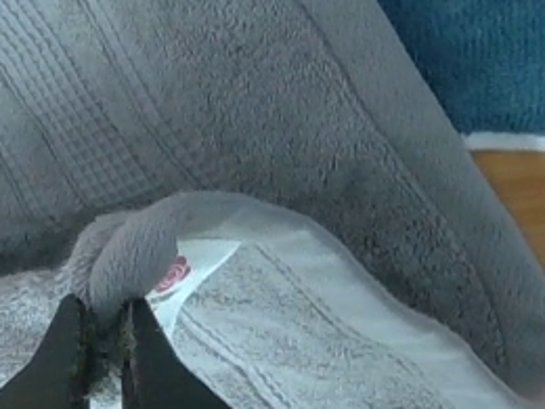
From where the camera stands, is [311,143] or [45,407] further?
[311,143]

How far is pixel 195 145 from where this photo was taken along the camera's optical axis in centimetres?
22.4

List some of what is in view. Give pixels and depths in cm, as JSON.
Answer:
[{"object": "grey towel", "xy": [86, 114], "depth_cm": 23.1}]

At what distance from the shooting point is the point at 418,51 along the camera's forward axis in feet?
0.64

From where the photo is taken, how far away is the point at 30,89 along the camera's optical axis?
233 millimetres

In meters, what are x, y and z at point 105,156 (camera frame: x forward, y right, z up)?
(0.237, -0.050, 0.014)

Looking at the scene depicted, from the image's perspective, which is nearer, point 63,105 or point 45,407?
point 45,407

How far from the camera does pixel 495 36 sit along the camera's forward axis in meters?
0.18

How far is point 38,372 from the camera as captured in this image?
0.321ft

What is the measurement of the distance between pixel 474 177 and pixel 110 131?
99 millimetres

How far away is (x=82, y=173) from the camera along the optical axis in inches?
9.59

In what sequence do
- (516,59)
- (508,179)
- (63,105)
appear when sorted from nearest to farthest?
(516,59), (508,179), (63,105)

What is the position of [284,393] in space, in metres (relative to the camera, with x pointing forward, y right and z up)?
(0.235, 0.002, -0.053)

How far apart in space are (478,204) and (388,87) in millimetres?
37

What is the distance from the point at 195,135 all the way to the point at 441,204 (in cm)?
6.5

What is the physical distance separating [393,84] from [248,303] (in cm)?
6.5

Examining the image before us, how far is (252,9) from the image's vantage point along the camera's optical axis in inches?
7.73

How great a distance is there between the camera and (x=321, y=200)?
0.22 m
